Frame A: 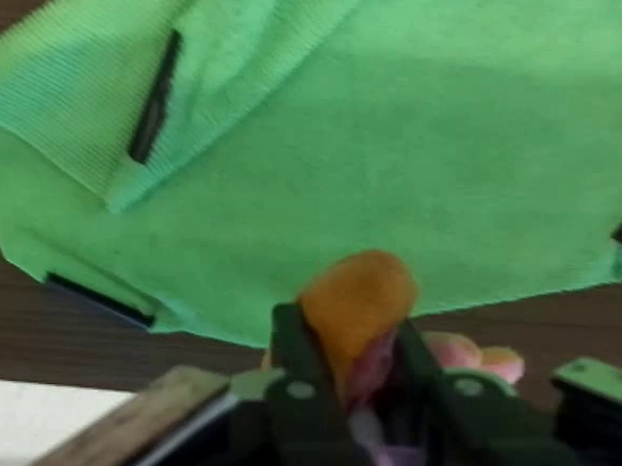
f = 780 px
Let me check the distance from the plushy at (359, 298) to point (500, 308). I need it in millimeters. 188mm
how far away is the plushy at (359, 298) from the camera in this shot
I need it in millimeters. 161mm
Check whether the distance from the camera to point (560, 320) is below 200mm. nope
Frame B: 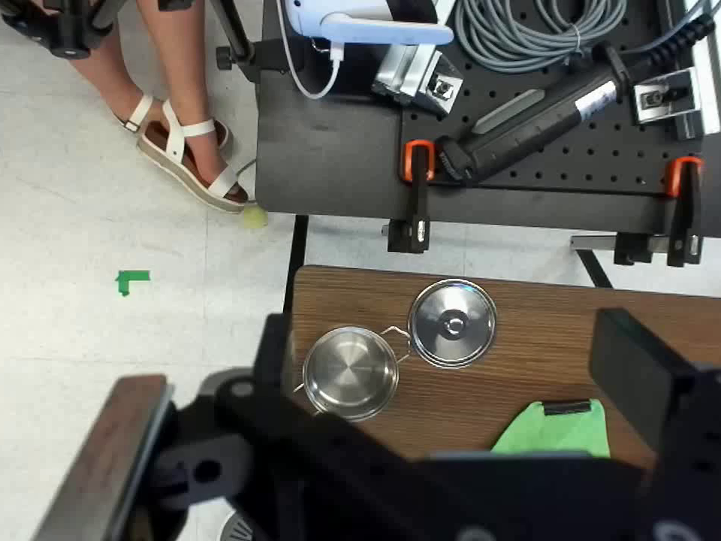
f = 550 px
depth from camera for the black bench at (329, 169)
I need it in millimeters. 596mm
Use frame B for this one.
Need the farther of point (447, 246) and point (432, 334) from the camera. point (447, 246)
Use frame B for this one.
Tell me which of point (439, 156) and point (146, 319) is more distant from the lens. point (146, 319)
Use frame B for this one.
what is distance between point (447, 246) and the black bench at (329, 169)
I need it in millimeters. 841mm
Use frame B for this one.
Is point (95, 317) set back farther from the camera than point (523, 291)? yep
